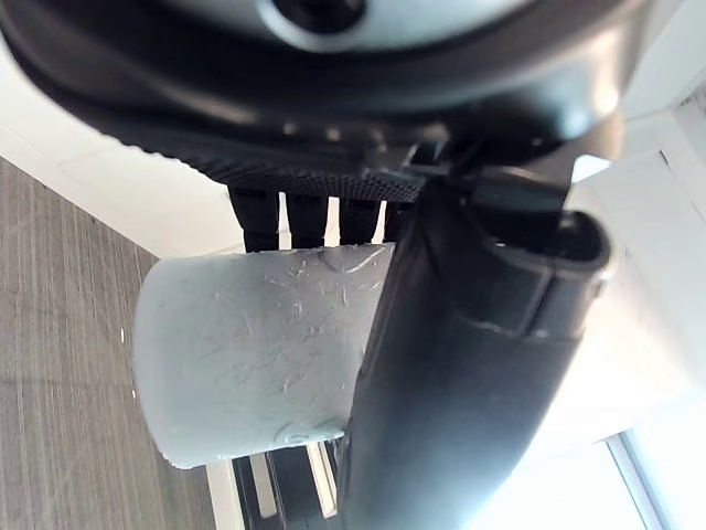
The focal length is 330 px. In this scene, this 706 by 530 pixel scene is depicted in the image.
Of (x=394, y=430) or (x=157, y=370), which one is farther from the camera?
(x=157, y=370)

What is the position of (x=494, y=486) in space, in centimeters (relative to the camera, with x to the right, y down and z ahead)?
(2.6, 4.2, 6.9)

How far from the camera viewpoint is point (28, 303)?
0.937 metres

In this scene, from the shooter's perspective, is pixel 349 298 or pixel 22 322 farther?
pixel 22 322

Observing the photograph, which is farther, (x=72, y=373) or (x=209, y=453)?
(x=72, y=373)

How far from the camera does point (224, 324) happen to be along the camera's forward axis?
10.4cm

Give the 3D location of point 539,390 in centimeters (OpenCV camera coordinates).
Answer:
(3.0, 1.9, 5.8)

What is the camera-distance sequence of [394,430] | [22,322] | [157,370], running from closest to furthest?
[394,430] → [157,370] → [22,322]

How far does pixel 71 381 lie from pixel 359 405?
4.168ft

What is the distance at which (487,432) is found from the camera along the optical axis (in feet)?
0.206

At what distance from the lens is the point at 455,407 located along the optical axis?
6.2 cm

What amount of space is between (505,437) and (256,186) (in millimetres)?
83

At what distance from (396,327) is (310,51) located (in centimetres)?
4.6

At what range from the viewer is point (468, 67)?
0.147 feet

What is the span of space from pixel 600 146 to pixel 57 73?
8.1 centimetres

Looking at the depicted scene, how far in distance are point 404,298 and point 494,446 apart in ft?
0.109

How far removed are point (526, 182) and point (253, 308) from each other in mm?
83

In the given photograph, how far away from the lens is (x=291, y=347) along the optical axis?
10.2 cm

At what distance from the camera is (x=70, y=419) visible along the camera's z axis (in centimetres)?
92.7

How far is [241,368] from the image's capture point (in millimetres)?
101

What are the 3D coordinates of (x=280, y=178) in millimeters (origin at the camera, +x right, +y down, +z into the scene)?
(-21, -24, 80)

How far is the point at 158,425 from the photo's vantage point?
9.7 centimetres

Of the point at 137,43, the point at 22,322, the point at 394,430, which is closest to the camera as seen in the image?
the point at 137,43
